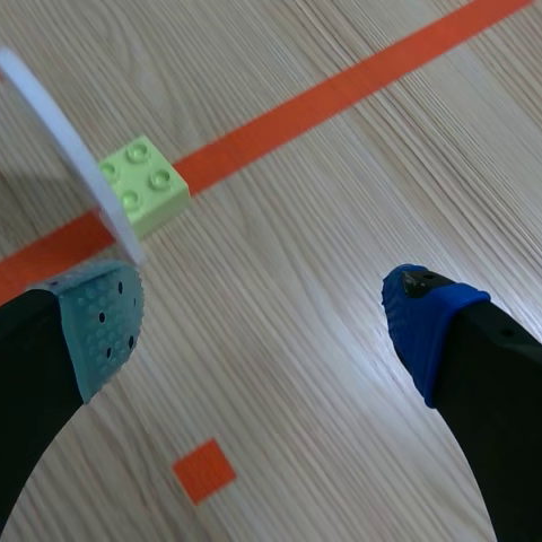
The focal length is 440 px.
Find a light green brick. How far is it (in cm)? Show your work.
Position in the image: (153, 192)
Edges: (121, 149), (167, 218)
Size in the image = sqrt((167 - 121)^2 + (218 - 149)^2) = 83 px
Actual size ≈ 3.6 cm
Depth = focal length * actual size / size in the image = 440 * 3.6 / 83 = 19.1 cm
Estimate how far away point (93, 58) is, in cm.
22.5
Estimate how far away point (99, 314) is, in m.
0.115
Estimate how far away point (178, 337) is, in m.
0.195
